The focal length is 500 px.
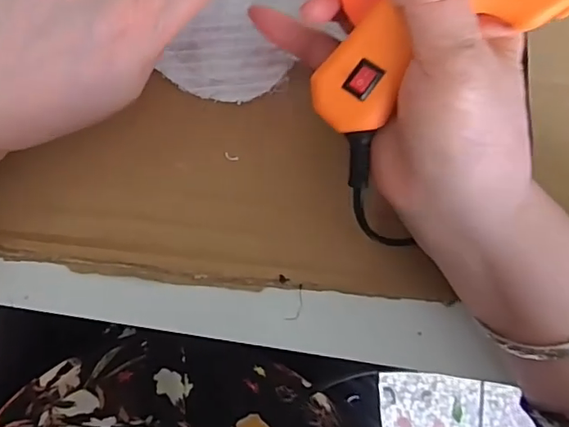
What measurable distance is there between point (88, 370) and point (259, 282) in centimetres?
16.0

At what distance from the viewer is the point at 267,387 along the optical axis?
364mm

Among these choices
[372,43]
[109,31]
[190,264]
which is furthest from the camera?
[190,264]

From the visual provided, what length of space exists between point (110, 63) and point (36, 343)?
1.043ft

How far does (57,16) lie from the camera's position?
16.3 cm

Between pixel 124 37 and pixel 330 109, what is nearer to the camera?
pixel 124 37

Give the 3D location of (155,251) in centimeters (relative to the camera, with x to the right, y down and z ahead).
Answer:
(-6.5, 1.8, 24.4)

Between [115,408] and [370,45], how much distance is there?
0.243 metres

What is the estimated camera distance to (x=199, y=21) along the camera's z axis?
0.801ft

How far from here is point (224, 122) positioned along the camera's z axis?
0.251m

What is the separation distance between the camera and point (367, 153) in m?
0.227

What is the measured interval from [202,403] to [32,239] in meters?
0.153

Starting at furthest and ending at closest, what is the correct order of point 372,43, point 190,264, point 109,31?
1. point 190,264
2. point 372,43
3. point 109,31

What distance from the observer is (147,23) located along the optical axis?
0.172 m

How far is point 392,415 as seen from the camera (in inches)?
45.63

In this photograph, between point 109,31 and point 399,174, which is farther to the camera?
point 399,174

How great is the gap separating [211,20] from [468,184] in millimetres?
142

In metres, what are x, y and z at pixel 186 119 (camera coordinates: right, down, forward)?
(-0.051, -0.048, 0.245)

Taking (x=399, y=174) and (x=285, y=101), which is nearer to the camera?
(x=399, y=174)

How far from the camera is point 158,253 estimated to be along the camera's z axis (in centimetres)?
24.5

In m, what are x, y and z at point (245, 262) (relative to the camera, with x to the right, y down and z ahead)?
(-0.022, 0.023, 0.258)

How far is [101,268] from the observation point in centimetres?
24.1

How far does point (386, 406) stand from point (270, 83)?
1.028m
